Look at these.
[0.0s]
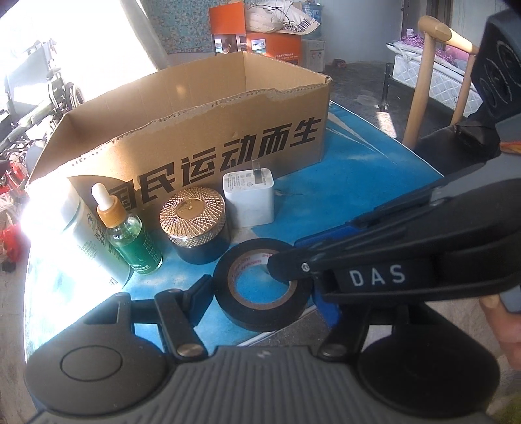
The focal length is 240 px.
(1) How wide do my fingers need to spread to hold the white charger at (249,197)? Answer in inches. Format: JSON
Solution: {"result_in": 1.6}
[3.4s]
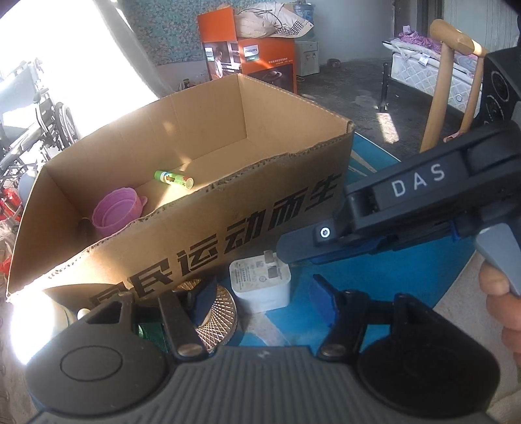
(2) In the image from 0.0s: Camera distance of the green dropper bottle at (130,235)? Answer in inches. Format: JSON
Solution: {"result_in": 6.9}
